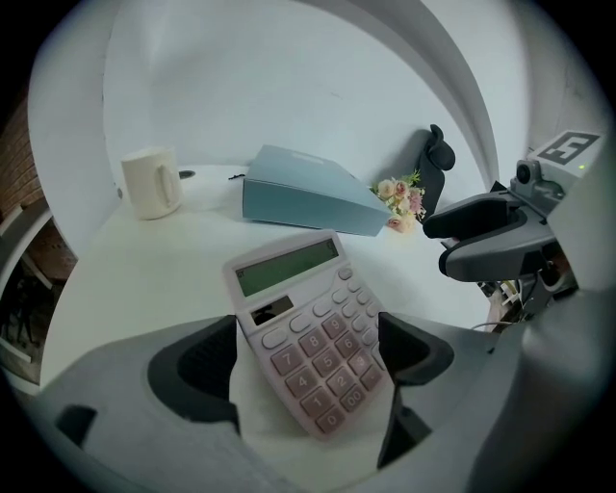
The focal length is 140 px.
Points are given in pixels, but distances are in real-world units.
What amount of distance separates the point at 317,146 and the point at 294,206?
15.93 inches

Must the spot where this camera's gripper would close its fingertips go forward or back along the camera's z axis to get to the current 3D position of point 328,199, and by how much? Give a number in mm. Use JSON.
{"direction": "forward", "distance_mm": 94}

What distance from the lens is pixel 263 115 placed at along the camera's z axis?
34.9cm

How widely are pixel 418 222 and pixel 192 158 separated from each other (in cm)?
79.6

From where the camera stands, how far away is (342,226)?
0.813ft

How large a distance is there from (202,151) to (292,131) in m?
0.30

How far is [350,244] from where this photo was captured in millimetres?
242

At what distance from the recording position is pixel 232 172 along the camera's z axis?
1.163 ft

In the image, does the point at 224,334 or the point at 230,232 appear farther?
the point at 230,232

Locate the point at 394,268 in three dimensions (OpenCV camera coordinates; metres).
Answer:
(0.146, 0.040, 0.223)

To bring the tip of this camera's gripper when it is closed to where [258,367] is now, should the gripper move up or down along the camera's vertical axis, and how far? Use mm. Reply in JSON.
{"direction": "down", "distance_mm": 46}

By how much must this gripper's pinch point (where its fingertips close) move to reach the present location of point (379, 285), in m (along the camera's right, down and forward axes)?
(0.094, 0.005, 0.079)

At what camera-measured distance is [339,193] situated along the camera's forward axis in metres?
0.22

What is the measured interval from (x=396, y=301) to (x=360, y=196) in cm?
17.7

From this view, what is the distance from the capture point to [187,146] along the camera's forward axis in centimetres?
32.9

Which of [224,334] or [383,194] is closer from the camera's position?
[224,334]

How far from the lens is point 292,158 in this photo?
311 millimetres

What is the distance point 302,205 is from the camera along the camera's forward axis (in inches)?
8.09

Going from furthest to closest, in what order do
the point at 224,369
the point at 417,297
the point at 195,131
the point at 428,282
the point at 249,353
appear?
1. the point at 195,131
2. the point at 428,282
3. the point at 417,297
4. the point at 249,353
5. the point at 224,369

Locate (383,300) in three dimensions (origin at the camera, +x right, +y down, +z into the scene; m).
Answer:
(0.099, 0.074, 0.171)

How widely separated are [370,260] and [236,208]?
0.24 m

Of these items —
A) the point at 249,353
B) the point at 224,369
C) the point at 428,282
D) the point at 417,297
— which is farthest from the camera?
the point at 428,282

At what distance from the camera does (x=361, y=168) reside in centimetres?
58.4

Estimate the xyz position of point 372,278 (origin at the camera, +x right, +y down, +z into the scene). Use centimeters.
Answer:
(9.2, 4.9, 19.5)

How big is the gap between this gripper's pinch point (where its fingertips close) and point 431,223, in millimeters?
152

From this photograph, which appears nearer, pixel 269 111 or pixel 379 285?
pixel 379 285

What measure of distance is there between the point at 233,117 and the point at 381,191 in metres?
0.48
